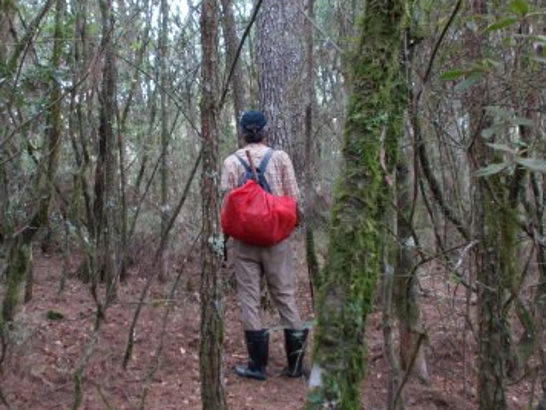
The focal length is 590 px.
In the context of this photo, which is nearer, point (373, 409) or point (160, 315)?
point (373, 409)

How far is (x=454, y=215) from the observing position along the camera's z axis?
136 inches

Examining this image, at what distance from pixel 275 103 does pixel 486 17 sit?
434 centimetres

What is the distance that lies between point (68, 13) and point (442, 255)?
441 centimetres

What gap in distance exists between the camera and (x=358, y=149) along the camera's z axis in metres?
1.87

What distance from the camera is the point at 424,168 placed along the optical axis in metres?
3.26

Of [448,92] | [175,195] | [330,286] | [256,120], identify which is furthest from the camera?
[175,195]

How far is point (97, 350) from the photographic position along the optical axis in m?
4.69

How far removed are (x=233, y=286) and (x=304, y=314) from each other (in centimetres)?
94

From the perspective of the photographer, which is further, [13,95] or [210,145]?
[13,95]

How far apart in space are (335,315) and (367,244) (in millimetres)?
236

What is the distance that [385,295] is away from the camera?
9.55ft

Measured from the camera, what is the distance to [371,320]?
19.3 feet

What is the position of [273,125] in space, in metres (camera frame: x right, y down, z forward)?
(0.00, -0.97, 7.16)

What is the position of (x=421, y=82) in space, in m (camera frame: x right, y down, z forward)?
(0.66, -0.55, 2.69)

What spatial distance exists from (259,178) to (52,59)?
2.02 metres

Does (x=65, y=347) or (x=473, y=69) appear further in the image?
(x=65, y=347)

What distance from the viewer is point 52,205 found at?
641cm

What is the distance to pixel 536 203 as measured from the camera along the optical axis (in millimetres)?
3709

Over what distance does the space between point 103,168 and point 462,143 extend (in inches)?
140

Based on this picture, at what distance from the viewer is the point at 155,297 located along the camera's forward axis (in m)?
6.41

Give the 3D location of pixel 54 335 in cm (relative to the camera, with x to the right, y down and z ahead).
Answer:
(-185, 110, 495)

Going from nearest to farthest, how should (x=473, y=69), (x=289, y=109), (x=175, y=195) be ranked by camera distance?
1. (x=473, y=69)
2. (x=289, y=109)
3. (x=175, y=195)
